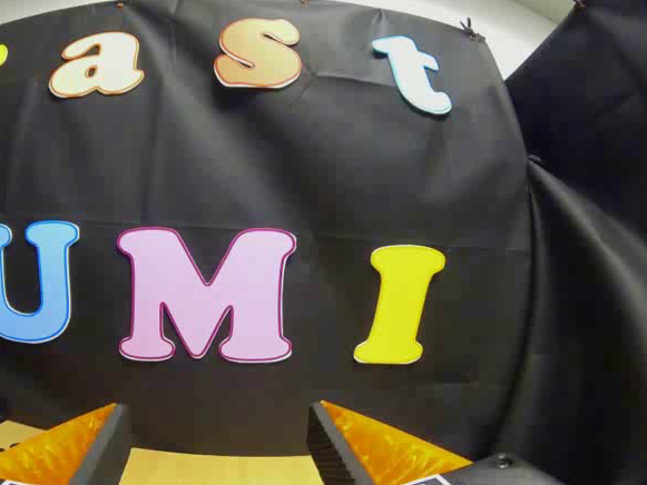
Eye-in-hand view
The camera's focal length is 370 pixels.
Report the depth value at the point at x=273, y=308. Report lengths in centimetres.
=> 69.1 centimetres
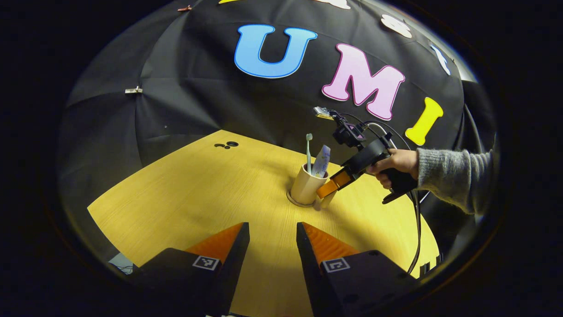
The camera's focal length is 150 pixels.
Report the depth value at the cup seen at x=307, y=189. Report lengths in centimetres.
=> 37.2 centimetres
